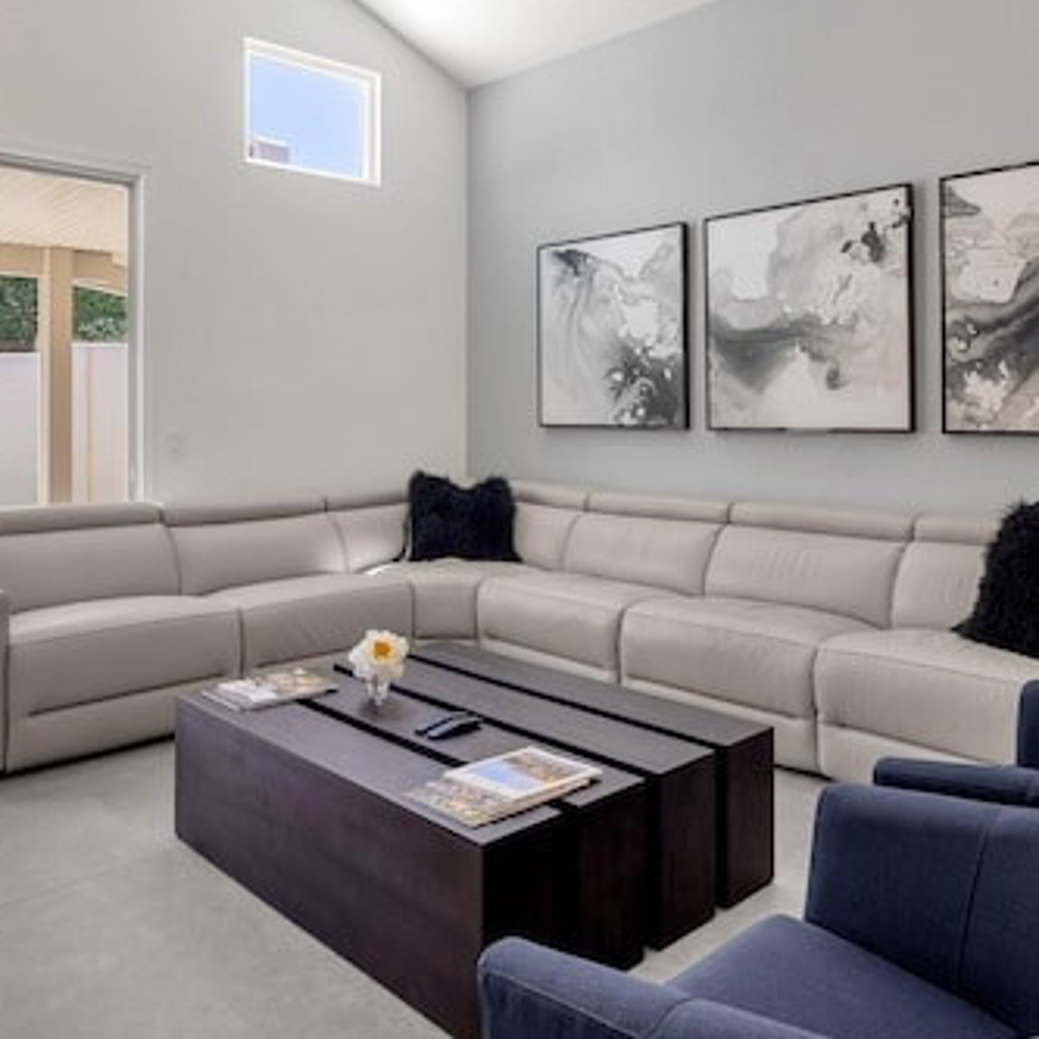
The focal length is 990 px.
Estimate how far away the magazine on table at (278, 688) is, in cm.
299.6
